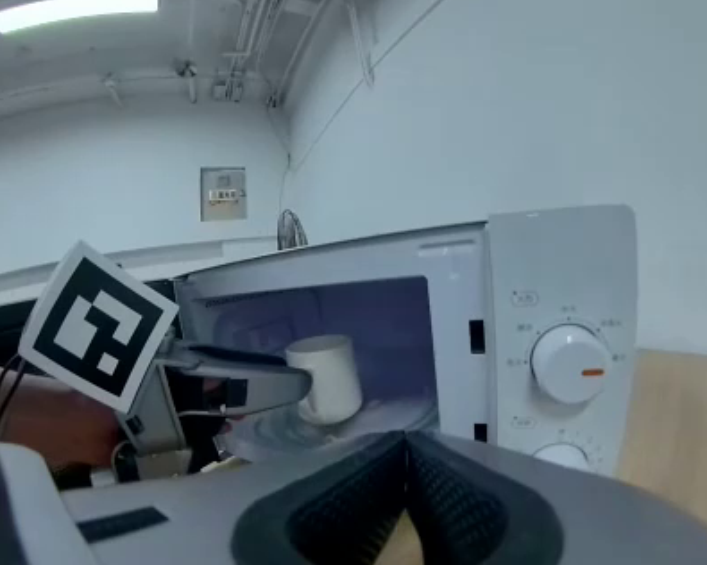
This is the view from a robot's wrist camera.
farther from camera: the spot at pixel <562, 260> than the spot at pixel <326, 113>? No
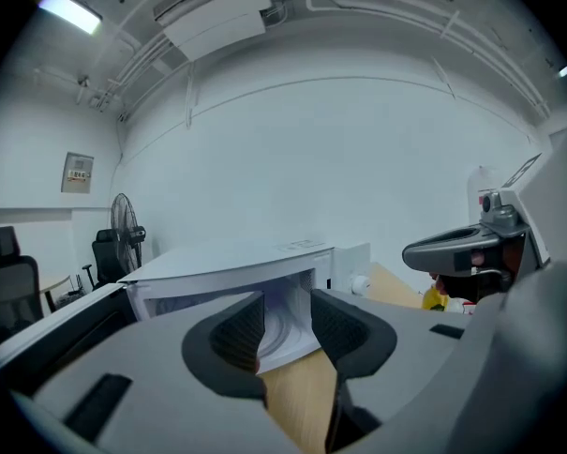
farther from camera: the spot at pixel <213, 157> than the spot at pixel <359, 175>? Yes
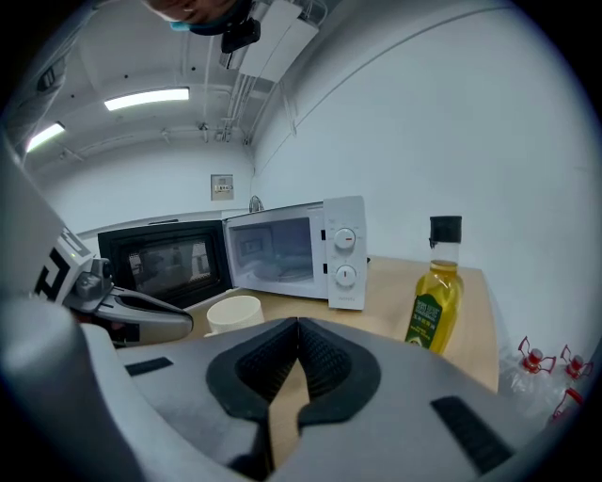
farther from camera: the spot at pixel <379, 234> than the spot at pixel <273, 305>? Yes
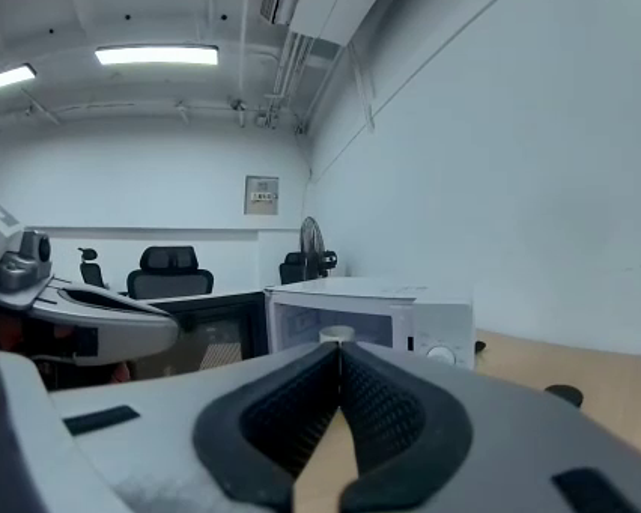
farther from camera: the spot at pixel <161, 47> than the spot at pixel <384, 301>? Yes
